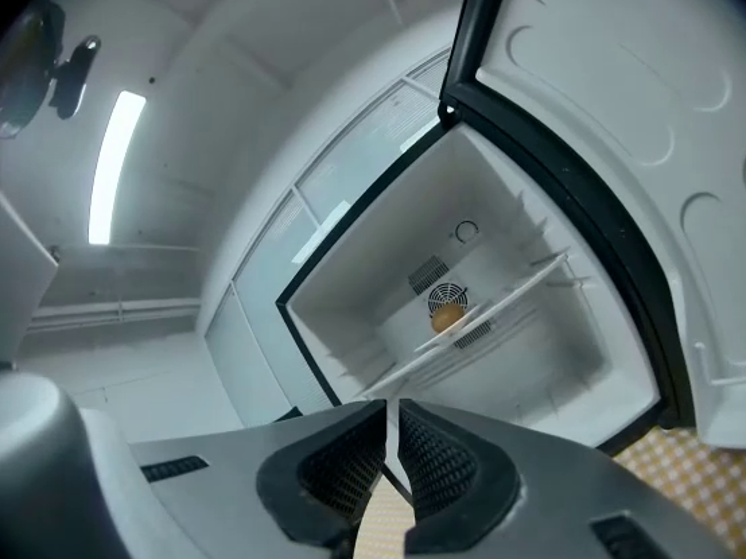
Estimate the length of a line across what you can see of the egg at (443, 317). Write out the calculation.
True size ≈ 5.4 cm
Edge pixels: (432, 326), (459, 306)
Size in pixels = sqrt((459 - 432)^2 + (326 - 306)^2) = 34 px
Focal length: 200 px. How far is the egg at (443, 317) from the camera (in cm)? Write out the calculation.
Depth = focal length * true size / size in pixels = 200 * 5.4 / 34 = 31.8 cm
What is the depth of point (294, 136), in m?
1.316
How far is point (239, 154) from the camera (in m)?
1.572
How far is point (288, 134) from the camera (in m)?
1.337
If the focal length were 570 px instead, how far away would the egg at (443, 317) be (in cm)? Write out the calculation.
Depth = focal length * true size / size in pixels = 570 * 5.4 / 34 = 90.5 cm
